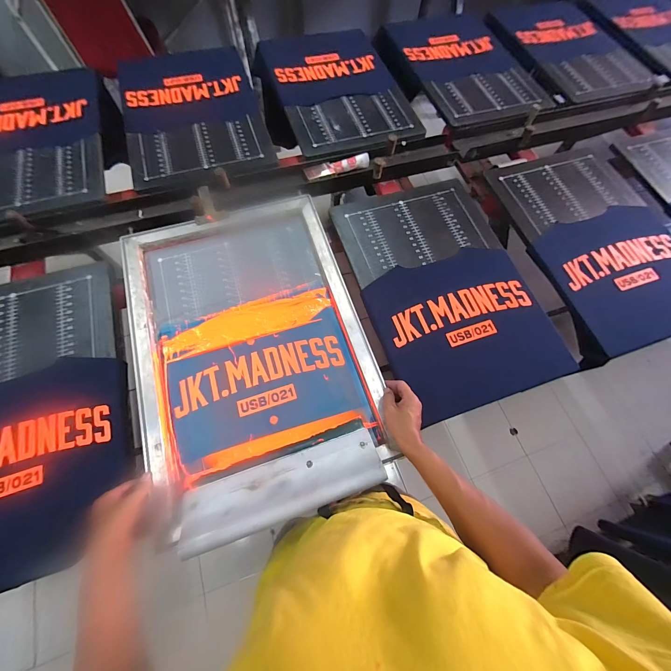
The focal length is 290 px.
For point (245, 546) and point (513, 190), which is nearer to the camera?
point (513, 190)

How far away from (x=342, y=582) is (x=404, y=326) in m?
0.479

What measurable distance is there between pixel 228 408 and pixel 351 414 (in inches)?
9.66

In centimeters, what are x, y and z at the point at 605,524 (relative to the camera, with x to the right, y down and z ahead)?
(76.7, 53.7, 81.4)

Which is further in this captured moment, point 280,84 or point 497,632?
point 280,84

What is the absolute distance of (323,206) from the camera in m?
0.757

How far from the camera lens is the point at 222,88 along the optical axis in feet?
2.950

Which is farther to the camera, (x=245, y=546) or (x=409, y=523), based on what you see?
(x=245, y=546)

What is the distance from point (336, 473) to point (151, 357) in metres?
0.431

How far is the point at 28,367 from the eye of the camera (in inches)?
23.22

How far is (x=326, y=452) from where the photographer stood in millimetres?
527

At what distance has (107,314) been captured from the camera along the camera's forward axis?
2.088 feet

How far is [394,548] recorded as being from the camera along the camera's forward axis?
0.325 m

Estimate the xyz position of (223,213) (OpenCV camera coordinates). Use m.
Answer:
(-0.278, -0.303, 0.713)

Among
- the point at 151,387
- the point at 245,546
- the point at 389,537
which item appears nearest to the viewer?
the point at 389,537

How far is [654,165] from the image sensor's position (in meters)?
0.832

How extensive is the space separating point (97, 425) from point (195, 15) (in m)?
2.168

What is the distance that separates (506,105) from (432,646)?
4.186 ft

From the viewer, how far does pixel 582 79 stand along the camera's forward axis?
0.982 metres

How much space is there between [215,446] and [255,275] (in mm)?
383

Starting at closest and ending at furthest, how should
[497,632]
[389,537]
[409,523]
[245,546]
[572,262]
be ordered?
[497,632]
[389,537]
[409,523]
[572,262]
[245,546]

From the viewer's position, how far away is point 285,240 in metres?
0.711

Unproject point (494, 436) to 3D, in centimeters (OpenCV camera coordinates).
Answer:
(71.8, 45.5, 129.3)
